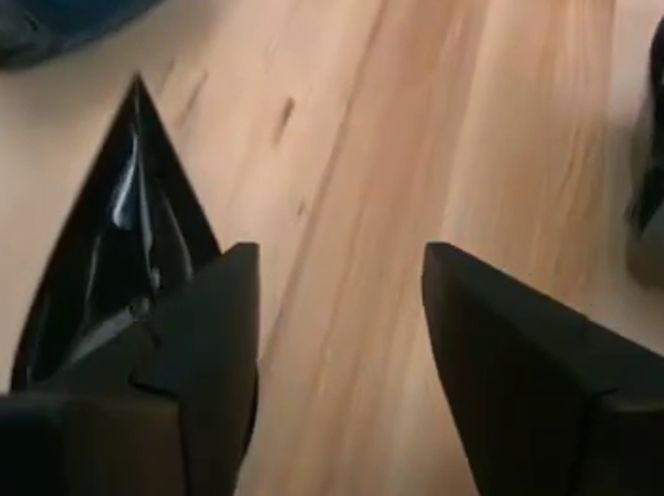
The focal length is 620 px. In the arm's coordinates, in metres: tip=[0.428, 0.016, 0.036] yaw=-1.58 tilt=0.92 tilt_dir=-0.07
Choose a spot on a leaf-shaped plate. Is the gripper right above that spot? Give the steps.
Leaf-shaped plate: at (124, 248)
Where the gripper would land: (317, 348)
Gap right in the image ≈ -0.046 m
Gap up in the image ≈ 0.019 m
Image right, in the arm's axes = (cos(yaw), sin(yaw)) = (cos(-1.58), sin(-1.58)) = (-0.009, -1.000)
Image up, in the arm's axes = (-sin(yaw), cos(yaw)) = (1.000, -0.009)
Move = gap right × image right + gap up × image up = -0.046 × (-0.009, -1.000) + 0.019 × (1.000, -0.009) = (0.019, 0.046) m
Goal = tip + move = (0.428, 0.016) + (0.019, 0.046) = (0.447, 0.062) m
Length of the move = √(0.019² + 0.046²) = 0.050 m
Lined up (within 0.02 m)? 0.050 ≥ 0.02, so no
